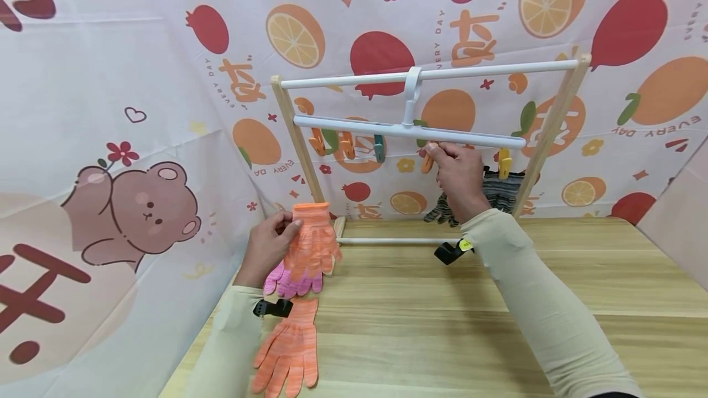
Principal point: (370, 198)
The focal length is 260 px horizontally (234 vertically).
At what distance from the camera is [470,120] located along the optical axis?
0.563m

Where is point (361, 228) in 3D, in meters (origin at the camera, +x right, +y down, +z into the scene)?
(-0.025, 0.097, 0.756)

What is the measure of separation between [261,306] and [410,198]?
45.8 centimetres

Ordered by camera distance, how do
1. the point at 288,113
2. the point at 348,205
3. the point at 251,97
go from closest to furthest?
the point at 288,113, the point at 251,97, the point at 348,205

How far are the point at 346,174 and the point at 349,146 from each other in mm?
200

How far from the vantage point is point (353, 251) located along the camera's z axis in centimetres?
66.0

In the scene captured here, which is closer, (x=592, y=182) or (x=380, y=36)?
(x=380, y=36)

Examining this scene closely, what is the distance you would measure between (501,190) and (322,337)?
0.451 m

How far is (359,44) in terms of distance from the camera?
1.472 feet

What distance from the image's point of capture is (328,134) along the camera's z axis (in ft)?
1.894

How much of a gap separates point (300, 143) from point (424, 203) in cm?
40.2

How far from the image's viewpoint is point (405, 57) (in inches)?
17.96

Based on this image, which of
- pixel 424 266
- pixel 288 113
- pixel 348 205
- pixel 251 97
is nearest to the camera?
pixel 288 113

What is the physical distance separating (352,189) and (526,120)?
1.402ft

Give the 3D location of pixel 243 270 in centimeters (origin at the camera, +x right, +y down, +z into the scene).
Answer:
(-19.0, 12.1, 39.0)

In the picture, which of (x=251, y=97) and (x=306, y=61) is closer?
(x=306, y=61)

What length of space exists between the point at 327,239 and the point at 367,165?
22.3 centimetres

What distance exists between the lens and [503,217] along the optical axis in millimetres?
335

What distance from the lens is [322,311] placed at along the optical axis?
0.534 meters

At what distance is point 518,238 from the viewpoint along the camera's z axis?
32.2 cm

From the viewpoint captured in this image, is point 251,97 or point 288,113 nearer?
point 288,113

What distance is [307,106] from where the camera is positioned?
530 millimetres

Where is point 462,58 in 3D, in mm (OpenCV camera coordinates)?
(161, -272, 459)
